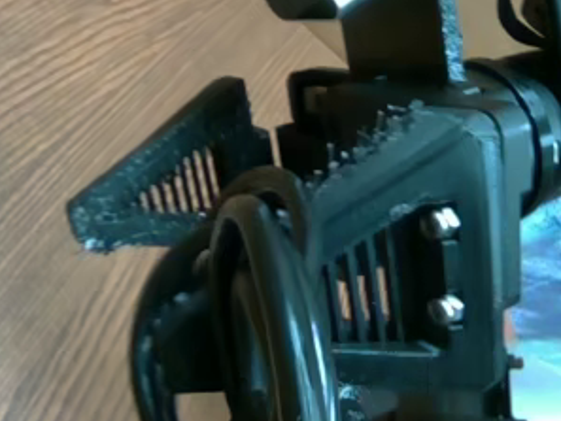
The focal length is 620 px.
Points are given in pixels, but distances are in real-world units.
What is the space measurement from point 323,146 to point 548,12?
0.279 ft

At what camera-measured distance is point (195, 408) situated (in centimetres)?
43.3

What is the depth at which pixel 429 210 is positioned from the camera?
0.129m

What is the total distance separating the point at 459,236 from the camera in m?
0.129

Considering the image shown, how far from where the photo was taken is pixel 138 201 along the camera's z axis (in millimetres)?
216

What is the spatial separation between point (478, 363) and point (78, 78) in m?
0.477

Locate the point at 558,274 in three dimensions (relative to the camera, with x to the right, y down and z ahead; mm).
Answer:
(455, 105, 980)

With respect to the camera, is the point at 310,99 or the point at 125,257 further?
the point at 125,257

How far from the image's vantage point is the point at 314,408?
0.078 m

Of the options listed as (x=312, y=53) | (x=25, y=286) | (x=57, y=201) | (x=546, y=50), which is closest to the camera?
(x=546, y=50)

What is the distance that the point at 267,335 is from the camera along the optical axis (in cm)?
8.4

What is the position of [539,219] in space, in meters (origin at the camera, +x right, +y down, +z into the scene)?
(0.405, 0.015, 0.939)

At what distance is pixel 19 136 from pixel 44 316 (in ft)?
0.474

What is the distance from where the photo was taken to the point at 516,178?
130mm

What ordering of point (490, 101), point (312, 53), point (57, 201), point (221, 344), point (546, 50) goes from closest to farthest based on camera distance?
point (221, 344) → point (490, 101) → point (546, 50) → point (57, 201) → point (312, 53)

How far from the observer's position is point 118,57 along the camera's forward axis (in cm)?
57.9

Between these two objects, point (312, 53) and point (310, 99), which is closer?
point (310, 99)

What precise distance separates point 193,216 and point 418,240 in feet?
0.371

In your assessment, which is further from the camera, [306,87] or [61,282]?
[61,282]

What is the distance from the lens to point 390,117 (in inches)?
5.47

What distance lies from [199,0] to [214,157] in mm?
536

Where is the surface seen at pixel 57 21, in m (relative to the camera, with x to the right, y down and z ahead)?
(-0.198, -0.168, 0.557)

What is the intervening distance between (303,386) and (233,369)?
0.041 metres
